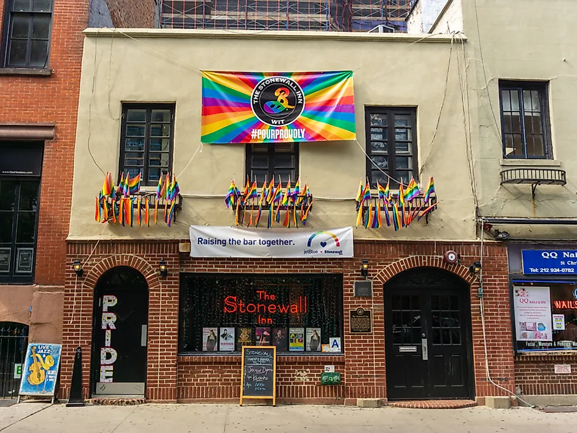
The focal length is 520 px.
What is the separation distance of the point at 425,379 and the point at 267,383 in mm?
3064

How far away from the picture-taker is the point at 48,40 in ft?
36.1

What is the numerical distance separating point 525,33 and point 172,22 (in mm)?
16987

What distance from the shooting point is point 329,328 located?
10246mm

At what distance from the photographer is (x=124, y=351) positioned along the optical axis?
32.9ft

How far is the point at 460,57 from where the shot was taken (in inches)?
427

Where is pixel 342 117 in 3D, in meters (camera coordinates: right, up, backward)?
(1.08, 1.98, -10.38)

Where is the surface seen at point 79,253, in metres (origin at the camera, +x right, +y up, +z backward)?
(-3.97, -0.71, -9.95)

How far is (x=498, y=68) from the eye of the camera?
1082 centimetres

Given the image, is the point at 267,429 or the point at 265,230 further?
the point at 265,230

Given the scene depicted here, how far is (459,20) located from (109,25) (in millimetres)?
8046

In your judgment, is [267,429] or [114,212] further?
[114,212]

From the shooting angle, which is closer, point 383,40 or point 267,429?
point 267,429

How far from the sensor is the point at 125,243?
10.0m

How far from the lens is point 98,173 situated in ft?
33.5

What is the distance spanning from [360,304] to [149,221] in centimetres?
437

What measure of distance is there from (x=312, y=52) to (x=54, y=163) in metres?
5.70

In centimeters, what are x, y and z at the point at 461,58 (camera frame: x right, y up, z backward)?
(360, 328, -1083)

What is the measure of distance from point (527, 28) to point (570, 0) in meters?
1.24

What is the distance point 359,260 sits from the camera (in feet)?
33.3

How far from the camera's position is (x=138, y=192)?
9.96 metres
